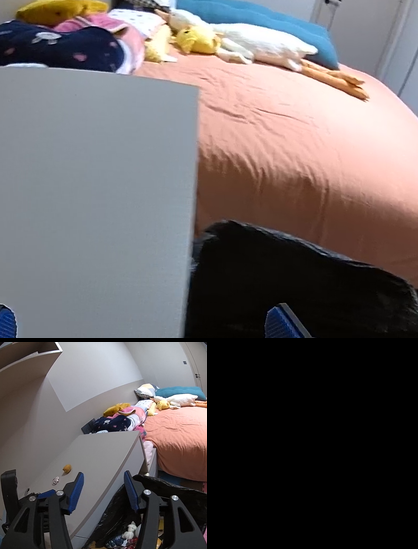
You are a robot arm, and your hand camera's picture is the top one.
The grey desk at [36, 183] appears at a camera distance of 25 cm.
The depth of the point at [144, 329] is 18 cm.
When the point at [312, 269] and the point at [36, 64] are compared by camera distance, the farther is the point at [36, 64].
